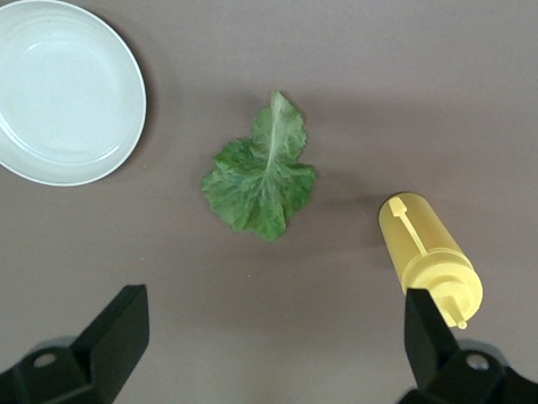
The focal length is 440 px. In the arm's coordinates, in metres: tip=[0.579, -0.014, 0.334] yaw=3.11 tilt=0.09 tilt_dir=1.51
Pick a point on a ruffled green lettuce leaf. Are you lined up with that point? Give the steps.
Ruffled green lettuce leaf: at (262, 174)
Spot straight below the gripper: (298, 134)
Gap right in the image ≈ -0.040 m
Gap up in the image ≈ -0.044 m
Image right, in the arm's axes = (cos(yaw), sin(yaw)) = (cos(3.11), sin(3.11)) = (-1.000, 0.032)
Image up, in the arm's axes = (-sin(yaw), cos(yaw)) = (-0.032, -1.000)
Move = gap right × image right + gap up × image up = -0.040 × (-1.000, 0.032) + (-0.044) × (-0.032, -1.000) = (0.041, 0.043) m
New position = tip + move = (0.579, -0.014) + (0.041, 0.043) = (0.620, 0.029) m
Distance to move = √(0.041² + 0.043²) = 0.059 m
Lined up (within 0.02 m)? 0.059 ≥ 0.02, so no
